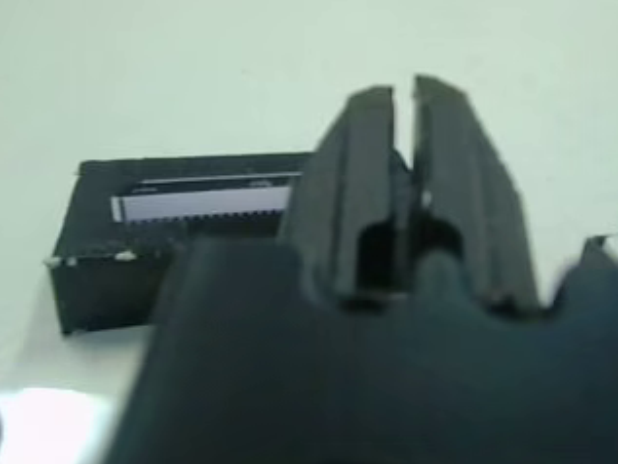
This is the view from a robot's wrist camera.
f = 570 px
(1) I'd like the distance from the camera to pixel (550, 98).
A. 13.3 inches
B. 23.1 inches
C. 40.3 inches
Solution: A
(2) What's the distance to pixel (484, 49) from the camera position?
A. 16.1 inches
B. 27.7 inches
C. 9.4 inches
Solution: A
(3) What depth does the camera see pixel (14, 84) at?
A. 7.9 inches
B. 12.0 inches
C. 5.2 inches
Solution: B
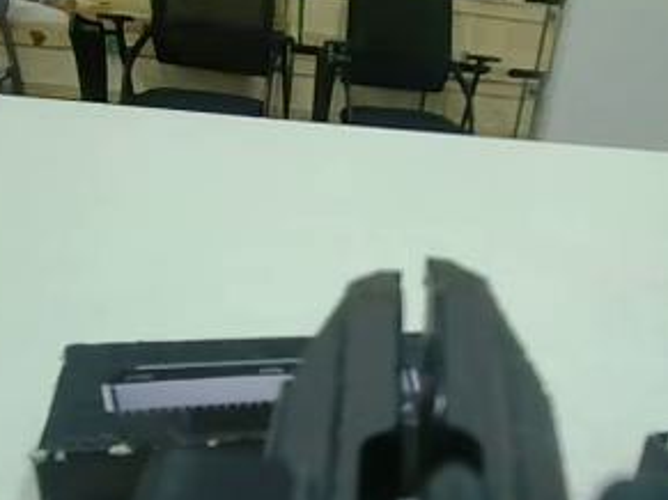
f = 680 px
(4) I'd like the distance from the camera to pixel (451, 95).
A. 109.9 inches
B. 65.6 inches
Solution: A
(5) What's the distance to pixel (659, 17) from the camera position?
A. 71.1 inches
B. 100.8 inches
Solution: B
(6) What depth does the camera see pixel (175, 60) at?
A. 57.6 inches
B. 17.5 inches
C. 104.4 inches
D. 31.8 inches
Solution: C
